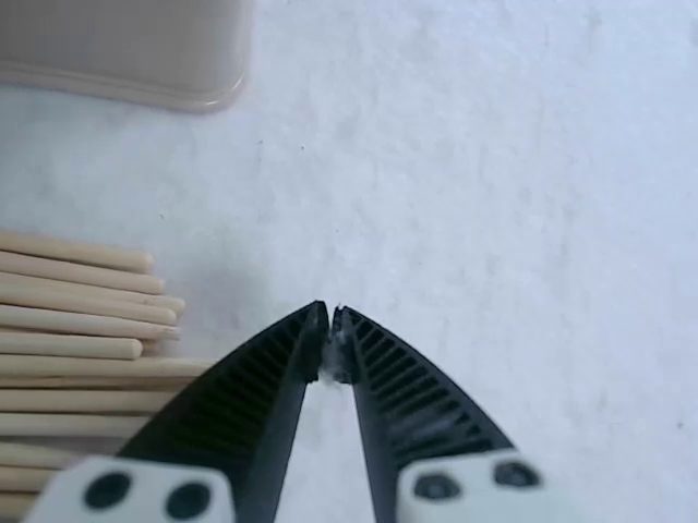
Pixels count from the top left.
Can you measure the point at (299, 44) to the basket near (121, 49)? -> about 7.4 cm
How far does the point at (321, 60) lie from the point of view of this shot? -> about 22.0 cm
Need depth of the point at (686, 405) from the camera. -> about 22.0 cm
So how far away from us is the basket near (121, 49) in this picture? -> about 18.3 cm
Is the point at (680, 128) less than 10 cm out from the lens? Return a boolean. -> false
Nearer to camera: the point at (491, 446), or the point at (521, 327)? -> the point at (491, 446)
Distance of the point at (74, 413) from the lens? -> about 15.3 cm
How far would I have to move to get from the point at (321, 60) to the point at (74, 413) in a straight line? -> about 16.7 cm
